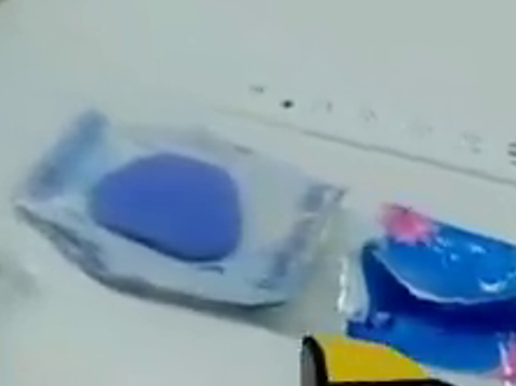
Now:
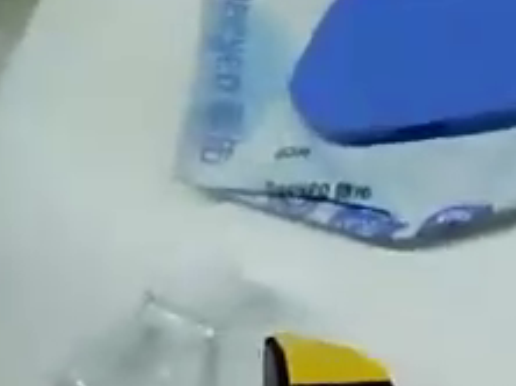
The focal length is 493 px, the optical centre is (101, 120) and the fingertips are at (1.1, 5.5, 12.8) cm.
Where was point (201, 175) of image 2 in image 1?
[25, 201]
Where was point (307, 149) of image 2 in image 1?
[83, 218]
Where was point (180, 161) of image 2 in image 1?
[18, 189]
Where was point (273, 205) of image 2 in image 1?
[54, 236]
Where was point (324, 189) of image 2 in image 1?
[80, 239]
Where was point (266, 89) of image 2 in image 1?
[82, 177]
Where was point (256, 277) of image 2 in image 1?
[27, 267]
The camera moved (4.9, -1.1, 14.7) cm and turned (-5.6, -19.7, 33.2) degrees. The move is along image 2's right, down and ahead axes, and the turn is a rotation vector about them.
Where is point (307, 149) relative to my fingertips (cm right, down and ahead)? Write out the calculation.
In image 1: (83, 218)
Lens distortion: large, but it has little effect on this depth
Without the rotation = (83, 218) rotated by (5.6, 19.7, -33.2) degrees = (294, 119)
Shift in y = 119 - 149 = -30 px
Pixels from centre = 119 - 120 = -1 px
Depth = (focal length × move down - pixels from centre × move ahead) / shift = (493 × (-1.1) - (-1) × 14.7) / (-30) = (-542.3 - (-14.7)) / (-30) = -527.6 / (-30) = 17.6 cm
Right of the camera ≈ 7.9 cm
Down from the camera ≈ 1.1 cm
Offset = (right, down, depth) - fingertips = (7.9, 1.1, 17.6) - (1.1, 5.5, 12.8) = (6.8, -4.4, 4.8) cm
Between the fingers? no
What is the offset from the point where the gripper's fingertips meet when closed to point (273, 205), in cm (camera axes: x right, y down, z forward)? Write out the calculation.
In image 1: (54, 236)
Lens distortion: small
Without the rotation = (54, 236) rotated by (5.6, 19.7, -33.2) degrees = (277, 150)
Shift in y = 150 - 205 = -55 px
Pixels from centre = 150 - 120 = 30 px
Depth = (focal length × move down - pixels from centre × move ahead) / shift = (493 × (-1.1) - 30 × 14.7) / (-55) = (-542.3 - 441) / (-55) = -983.3 / (-55) = 17.9 cm
Right of the camera ≈ 6.6 cm
Down from the camera ≈ 3.3 cm
Offset = (right, down, depth) - fingertips = (6.6, 3.3, 17.9) - (1.1, 5.5, 12.8) = (5.5, -2.2, 5.1) cm
Between the fingers? no
